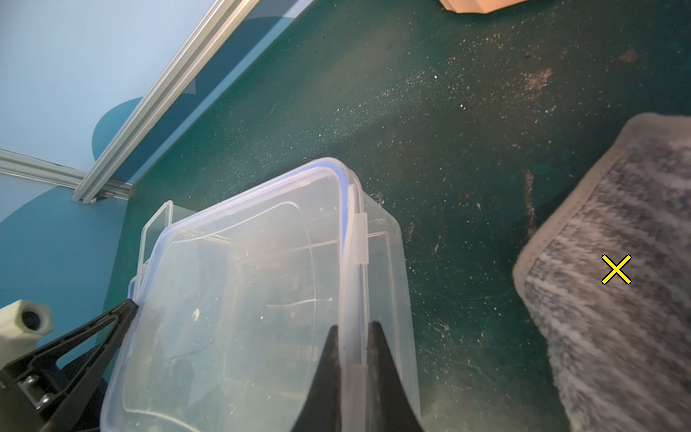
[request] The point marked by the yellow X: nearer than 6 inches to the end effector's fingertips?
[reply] yep
